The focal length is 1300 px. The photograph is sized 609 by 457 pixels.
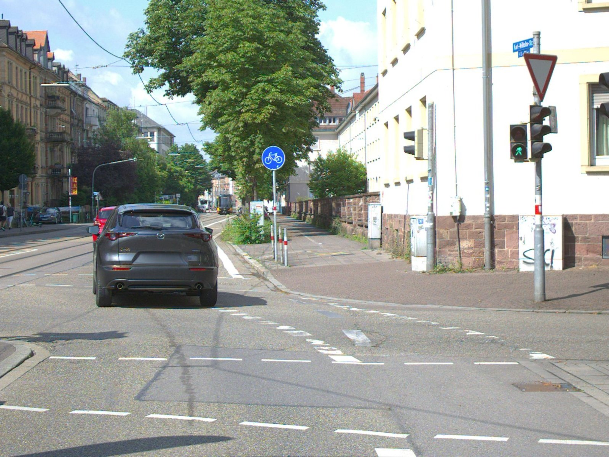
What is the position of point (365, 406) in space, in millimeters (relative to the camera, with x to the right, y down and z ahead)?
(482, 1399, 10370)

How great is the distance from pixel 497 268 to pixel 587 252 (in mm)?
1700

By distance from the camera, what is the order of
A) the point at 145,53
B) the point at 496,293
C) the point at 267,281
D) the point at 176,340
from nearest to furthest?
the point at 176,340 < the point at 496,293 < the point at 267,281 < the point at 145,53

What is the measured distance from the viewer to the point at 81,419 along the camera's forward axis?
30.7ft

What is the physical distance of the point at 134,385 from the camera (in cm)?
1119

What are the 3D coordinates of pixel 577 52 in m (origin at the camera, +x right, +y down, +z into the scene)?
(5.05, -3.24, 24.25)

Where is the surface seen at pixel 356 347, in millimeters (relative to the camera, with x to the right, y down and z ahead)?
(563, 1293, 14261)

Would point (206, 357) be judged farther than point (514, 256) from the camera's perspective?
No

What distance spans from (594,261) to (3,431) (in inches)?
672

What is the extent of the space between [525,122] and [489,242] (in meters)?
2.36

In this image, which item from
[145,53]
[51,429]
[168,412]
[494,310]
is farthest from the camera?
[145,53]

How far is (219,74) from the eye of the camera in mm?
58800

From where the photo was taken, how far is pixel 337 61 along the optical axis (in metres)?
68.3

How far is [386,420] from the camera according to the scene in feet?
32.0

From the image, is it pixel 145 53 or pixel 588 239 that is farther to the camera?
pixel 145 53

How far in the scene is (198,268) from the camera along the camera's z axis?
1840 cm

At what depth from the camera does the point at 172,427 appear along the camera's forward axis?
905 centimetres

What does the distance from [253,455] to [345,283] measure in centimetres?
1696

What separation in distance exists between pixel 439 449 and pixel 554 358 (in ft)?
16.9

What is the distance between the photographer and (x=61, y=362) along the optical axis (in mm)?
12645

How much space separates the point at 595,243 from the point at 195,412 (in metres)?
15.7

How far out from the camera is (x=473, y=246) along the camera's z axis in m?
24.9

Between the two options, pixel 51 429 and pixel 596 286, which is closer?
pixel 51 429
